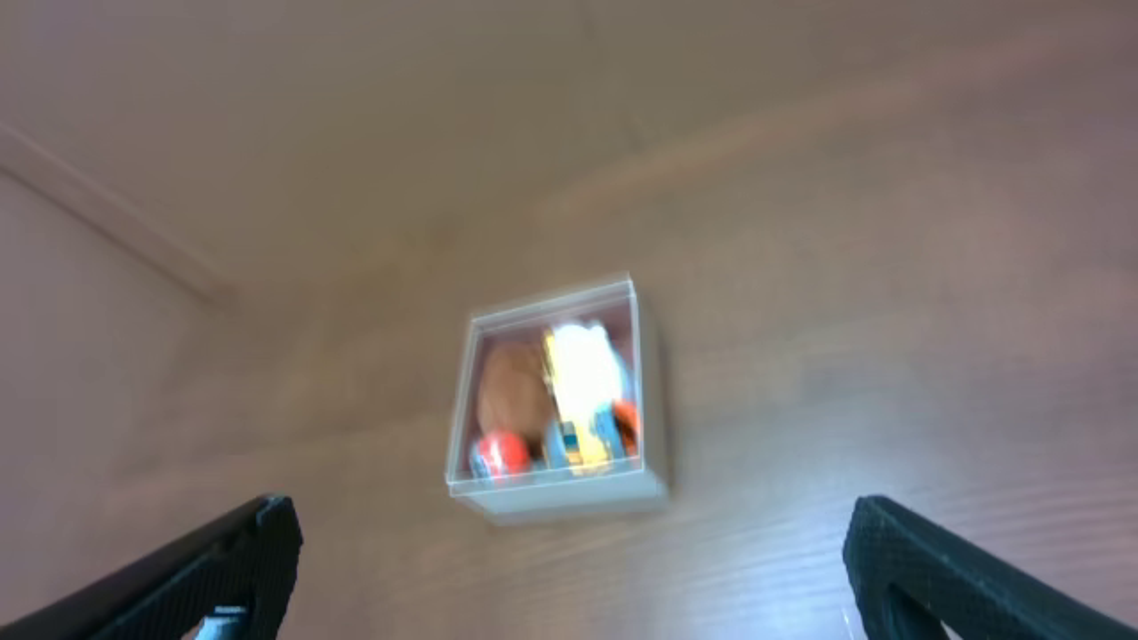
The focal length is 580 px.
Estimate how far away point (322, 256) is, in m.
1.026
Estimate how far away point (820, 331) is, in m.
0.575
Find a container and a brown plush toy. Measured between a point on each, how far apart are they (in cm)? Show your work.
Container: at (543, 495), depth: about 54.0 cm
Brown plush toy: at (516, 402), depth: about 58.7 cm
Difference in the image plane: about 8.5 cm
Depth difference = 58.7 - 54.0 = 4.7 cm
Total distance = sqrt(difference in the image plane^2 + depth difference^2) = sqrt(8.5^2 + 4.7^2) = 9.7 cm
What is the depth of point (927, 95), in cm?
69.3
